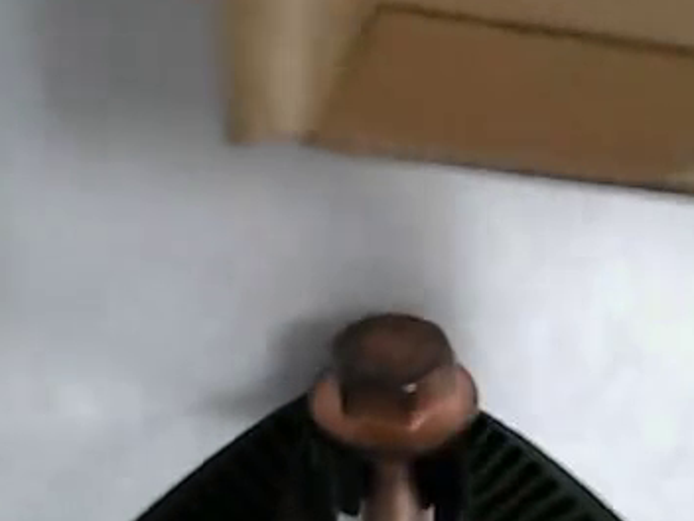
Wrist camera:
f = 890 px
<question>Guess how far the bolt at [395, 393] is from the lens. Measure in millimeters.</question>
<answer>106 mm</answer>
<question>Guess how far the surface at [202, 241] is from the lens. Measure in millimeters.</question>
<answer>110 mm</answer>
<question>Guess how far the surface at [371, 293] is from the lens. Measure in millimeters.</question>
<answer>111 mm</answer>
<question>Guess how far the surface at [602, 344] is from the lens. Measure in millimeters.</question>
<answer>111 mm</answer>
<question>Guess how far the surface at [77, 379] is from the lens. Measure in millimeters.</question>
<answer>119 mm</answer>
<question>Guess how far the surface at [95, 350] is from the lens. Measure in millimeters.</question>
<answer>117 mm</answer>
